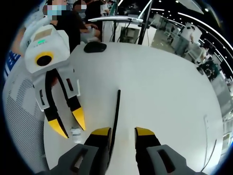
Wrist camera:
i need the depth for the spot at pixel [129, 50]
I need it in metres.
Roughly 0.315 m from the viewpoint.
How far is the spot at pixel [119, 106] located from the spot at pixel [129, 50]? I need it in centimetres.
Close to 26.6 cm.
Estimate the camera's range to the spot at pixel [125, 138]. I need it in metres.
0.136 m from the camera.
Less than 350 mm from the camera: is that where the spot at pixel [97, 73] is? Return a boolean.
True
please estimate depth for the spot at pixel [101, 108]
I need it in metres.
Roughly 0.164 m.
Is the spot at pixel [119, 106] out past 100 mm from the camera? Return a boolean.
True
